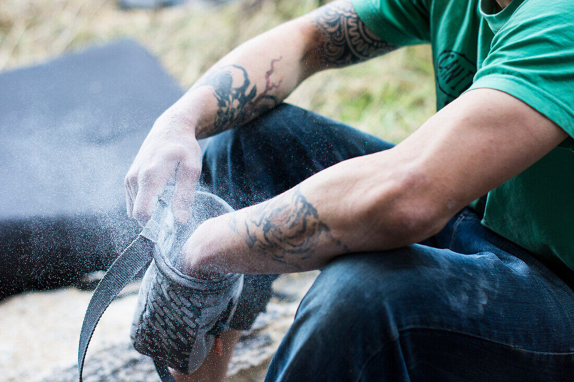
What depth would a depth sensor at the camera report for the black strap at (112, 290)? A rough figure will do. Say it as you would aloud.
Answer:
Seventy-three centimetres
